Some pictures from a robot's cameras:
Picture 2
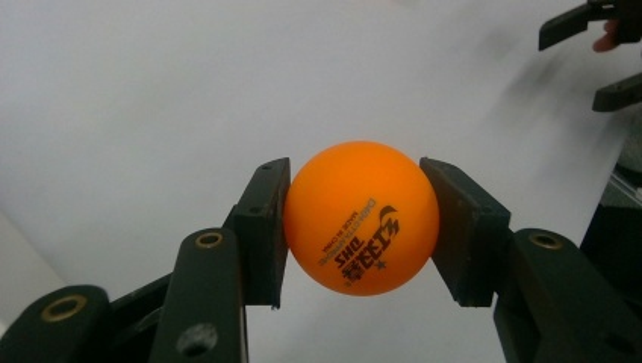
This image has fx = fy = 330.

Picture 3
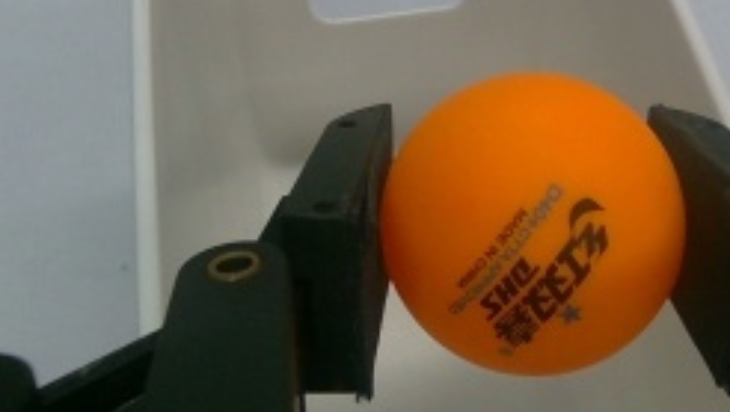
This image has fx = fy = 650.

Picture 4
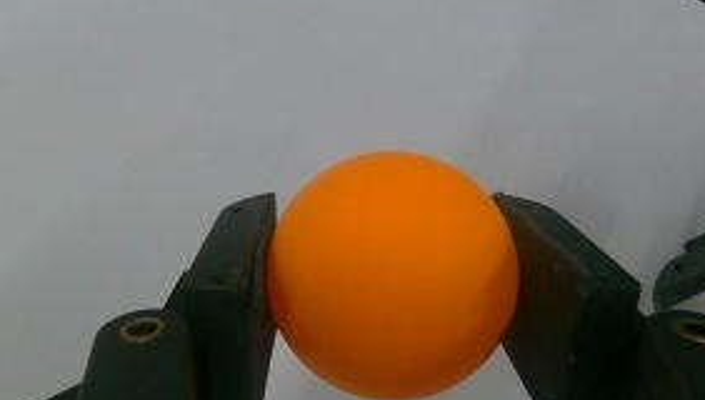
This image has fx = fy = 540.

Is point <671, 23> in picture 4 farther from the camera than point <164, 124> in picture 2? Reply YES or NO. YES
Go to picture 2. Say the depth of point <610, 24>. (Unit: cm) 28.2
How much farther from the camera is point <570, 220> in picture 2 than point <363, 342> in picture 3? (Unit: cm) 18.9
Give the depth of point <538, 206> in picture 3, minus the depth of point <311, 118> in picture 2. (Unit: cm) -18.5
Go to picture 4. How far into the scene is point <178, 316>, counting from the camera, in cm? 7.3
